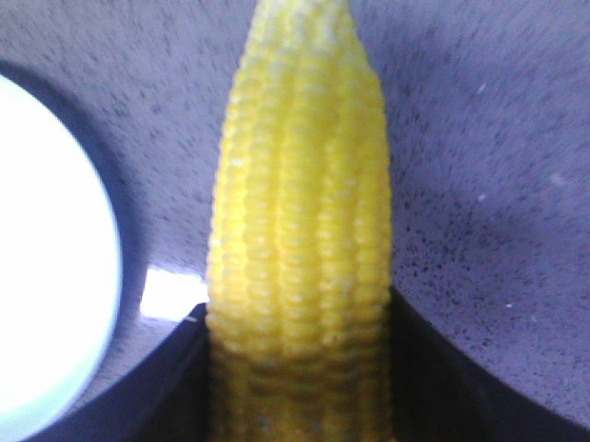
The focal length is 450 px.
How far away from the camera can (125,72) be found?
218 mm

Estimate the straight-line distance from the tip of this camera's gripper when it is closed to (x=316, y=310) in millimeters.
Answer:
33

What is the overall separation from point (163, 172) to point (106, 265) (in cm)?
5.1

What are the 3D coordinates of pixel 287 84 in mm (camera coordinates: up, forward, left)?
(26, 95, 1)

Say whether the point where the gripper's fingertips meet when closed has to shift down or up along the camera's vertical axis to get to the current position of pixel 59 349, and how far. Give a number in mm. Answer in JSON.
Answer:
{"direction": "down", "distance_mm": 34}

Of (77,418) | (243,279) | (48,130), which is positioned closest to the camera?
(77,418)

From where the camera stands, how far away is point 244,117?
0.10m

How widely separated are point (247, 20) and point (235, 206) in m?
0.15

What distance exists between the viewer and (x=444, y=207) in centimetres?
22.1

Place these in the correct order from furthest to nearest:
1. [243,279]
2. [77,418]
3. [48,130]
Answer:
[48,130] > [243,279] > [77,418]

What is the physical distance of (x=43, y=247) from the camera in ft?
0.71

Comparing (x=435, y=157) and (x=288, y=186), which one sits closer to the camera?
(x=288, y=186)

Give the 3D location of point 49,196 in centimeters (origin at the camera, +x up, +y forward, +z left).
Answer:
(0.6, 21.6, 11.4)

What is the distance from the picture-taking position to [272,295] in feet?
0.28

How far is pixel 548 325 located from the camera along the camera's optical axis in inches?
8.80

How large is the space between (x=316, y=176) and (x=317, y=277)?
0.02 meters

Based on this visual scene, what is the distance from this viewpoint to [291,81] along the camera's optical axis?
95 mm

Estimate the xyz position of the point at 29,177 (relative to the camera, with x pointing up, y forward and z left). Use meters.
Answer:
(0.016, 0.216, 0.124)

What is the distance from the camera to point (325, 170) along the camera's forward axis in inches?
3.59

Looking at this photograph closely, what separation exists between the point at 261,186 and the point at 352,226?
2.0 centimetres

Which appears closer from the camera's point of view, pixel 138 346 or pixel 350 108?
pixel 350 108

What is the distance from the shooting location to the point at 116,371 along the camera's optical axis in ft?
0.73

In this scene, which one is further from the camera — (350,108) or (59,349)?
(59,349)

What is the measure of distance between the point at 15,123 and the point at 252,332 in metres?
0.18

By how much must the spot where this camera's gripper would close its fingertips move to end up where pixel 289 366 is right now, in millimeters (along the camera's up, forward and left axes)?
(3, -32, 3)

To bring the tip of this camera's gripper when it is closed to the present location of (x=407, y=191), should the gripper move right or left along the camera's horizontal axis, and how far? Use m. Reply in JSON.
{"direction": "right", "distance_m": 0.053}
